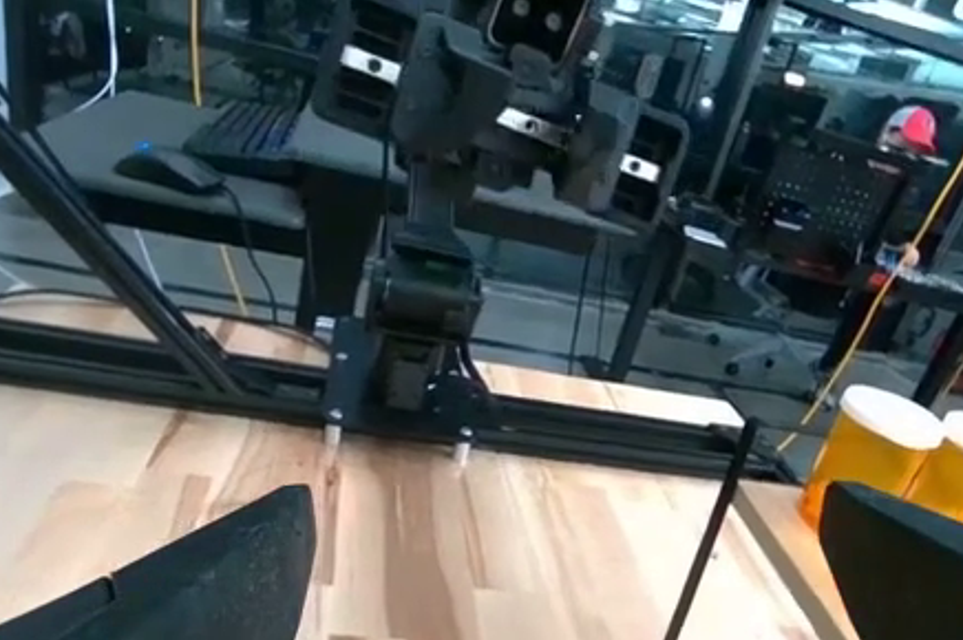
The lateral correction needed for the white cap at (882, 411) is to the right.
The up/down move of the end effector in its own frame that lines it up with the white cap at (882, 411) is 7cm down.
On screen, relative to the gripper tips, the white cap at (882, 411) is higher.
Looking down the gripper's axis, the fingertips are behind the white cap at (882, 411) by 21cm.
